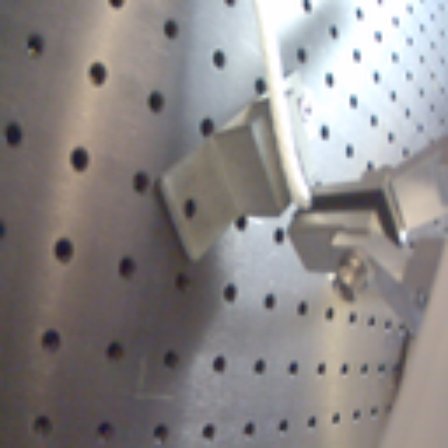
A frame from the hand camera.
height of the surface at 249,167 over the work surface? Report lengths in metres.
0.020 meters.
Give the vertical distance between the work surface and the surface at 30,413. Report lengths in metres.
0.000 meters.
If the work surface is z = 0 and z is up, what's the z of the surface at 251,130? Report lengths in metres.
0.028 meters.
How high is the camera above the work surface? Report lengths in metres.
0.131 meters.
